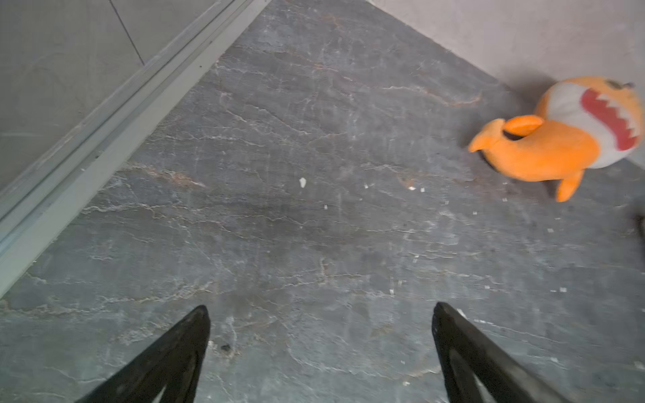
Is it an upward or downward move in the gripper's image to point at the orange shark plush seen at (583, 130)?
up
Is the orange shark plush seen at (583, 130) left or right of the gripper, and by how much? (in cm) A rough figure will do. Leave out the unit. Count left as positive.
-31
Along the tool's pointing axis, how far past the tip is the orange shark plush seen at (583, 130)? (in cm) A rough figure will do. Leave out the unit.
21
